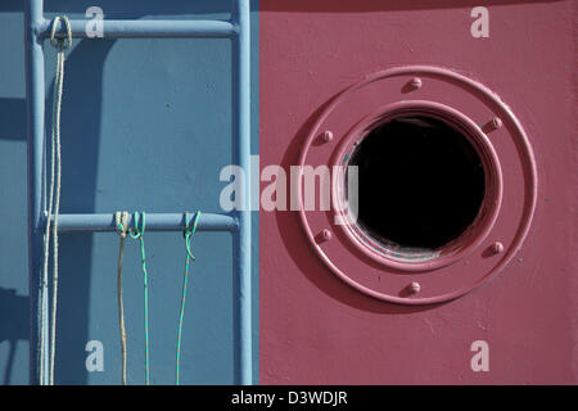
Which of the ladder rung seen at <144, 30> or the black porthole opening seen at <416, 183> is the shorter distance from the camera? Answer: the ladder rung
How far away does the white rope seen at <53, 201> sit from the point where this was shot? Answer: 1.44 metres
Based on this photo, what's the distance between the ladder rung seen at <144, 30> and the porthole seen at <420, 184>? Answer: 0.54 metres
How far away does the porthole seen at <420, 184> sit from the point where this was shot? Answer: 1.56 metres
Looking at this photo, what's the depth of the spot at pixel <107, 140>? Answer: 1.46 metres
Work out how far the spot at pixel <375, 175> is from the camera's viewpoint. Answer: 1.53 metres
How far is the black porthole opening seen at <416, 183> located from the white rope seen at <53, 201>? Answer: 0.60 metres
